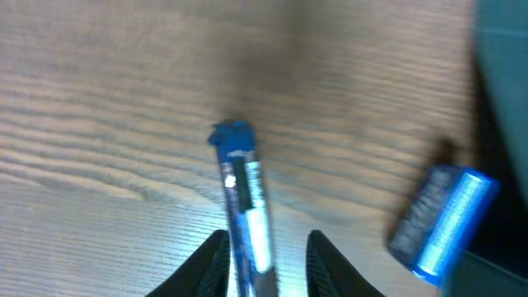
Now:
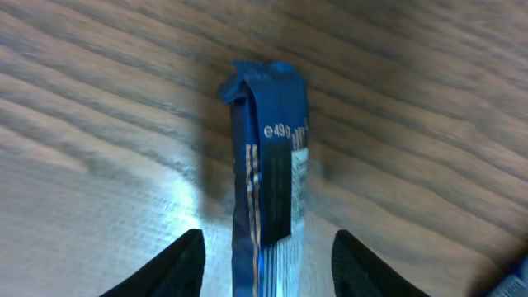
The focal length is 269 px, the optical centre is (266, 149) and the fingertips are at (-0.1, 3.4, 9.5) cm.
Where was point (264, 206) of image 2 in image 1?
[238, 193]
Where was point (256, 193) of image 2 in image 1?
[234, 187]
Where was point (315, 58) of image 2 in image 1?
[257, 116]
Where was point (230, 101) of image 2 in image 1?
[213, 143]
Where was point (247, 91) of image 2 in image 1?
[221, 138]
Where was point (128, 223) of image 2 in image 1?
[168, 227]
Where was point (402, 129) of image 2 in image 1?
[314, 144]
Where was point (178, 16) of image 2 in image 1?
[185, 109]
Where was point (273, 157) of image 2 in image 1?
[236, 165]
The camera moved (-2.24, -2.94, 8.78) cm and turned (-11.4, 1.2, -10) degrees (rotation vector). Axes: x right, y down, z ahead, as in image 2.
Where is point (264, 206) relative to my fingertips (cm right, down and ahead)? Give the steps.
Match in image 1: (238, 193)
Lens distortion: small
With the camera's turn undone = (238, 193) rotated by (11.4, -1.2, 10) degrees = (230, 133)
Shift in y = 133 − 206 = -73 px
Pixels from centre = 133 − 149 = -16 px
Depth = (focal length × move down − pixels from centre × move ahead) ÷ shift = (269 × (-2.94) − (-16) × 8.78) ÷ (-73) = (-790.86 − (-140.48)) ÷ (-73) = -650.38 ÷ (-73) = 8.9 cm
Right of the camera = (x − centre x) × depth ÷ focal length = (264 − 266) × 8.9 ÷ 269 = -0.1 cm
Down from the camera = (y − centre y) × depth ÷ focal length = (206 − 149) × 8.9 ÷ 269 = 1.9 cm
Offset = (right, down, depth) − fingertips = (-0.1, 1.9, 8.9) − (-0.1, 3.4, 9.5) = (0.0, -1.5, -0.6) cm
Between the fingers? maybe
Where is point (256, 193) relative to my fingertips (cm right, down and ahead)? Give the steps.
Match in image 1: (234, 187)
Lens distortion: small
With the camera's turn undone = (234, 187) rotated by (11.4, -1.2, 10) degrees = (227, 127)
Shift in y = 127 − 193 = -66 px
Pixels from centre = 127 − 149 = -22 px
Depth = (focal length × move down − pixels from centre × move ahead) ÷ shift = (269 × (-2.94) − (-22) × 8.78) ÷ (-66) = (-790.86 − (-193.16)) ÷ (-66) = -597.7 ÷ (-66) = 9.1 cm
Right of the camera = (x − centre x) × depth ÷ focal length = (256 − 266) × 9.1 ÷ 269 = -0.3 cm
Down from the camera = (y − centre y) × depth ÷ focal length = (193 − 149) × 9.1 ÷ 269 = 1.5 cm
Offset = (right, down, depth) − fingertips = (-0.3, 1.5, 9.1) − (-0.1, 3.4, 9.5) = (-0.2, -1.9, -0.4) cm
Between the fingers? no
